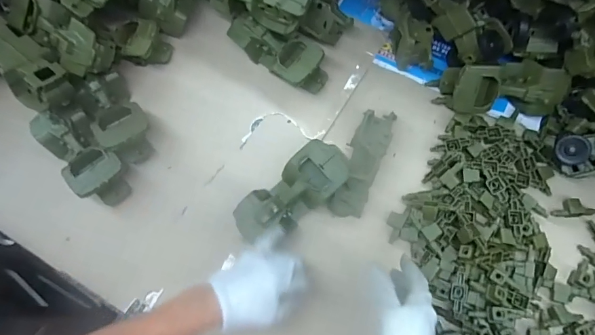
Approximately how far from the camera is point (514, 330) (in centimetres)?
50.0

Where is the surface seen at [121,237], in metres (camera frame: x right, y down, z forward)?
(-0.273, 0.108, 0.604)

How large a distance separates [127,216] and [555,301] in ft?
2.11

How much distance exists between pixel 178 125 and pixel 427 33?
440 millimetres

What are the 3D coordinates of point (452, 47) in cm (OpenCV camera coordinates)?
(25.9, -20.1, 63.7)

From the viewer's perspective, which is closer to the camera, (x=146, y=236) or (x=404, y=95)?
(x=146, y=236)

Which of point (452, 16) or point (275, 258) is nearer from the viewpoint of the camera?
point (275, 258)

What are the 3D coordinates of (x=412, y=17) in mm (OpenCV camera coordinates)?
(193, -251, 642)

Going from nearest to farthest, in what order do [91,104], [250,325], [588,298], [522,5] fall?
[250,325], [588,298], [522,5], [91,104]

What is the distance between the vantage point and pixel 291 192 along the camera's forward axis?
0.56 m

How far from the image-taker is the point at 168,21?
678mm

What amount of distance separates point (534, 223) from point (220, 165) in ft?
1.60

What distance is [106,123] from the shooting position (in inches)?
23.86

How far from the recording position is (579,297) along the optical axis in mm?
527

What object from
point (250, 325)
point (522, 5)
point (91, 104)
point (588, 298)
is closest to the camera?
point (250, 325)

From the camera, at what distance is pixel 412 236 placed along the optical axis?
1.804 ft

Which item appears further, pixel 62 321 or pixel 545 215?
pixel 62 321

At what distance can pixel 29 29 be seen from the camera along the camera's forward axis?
61.7 centimetres

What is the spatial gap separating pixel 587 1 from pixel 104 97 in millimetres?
689

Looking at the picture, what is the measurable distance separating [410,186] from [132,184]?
17.31 inches

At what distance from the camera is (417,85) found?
662 millimetres

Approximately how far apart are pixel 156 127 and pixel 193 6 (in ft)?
0.79

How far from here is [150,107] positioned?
65.9 cm
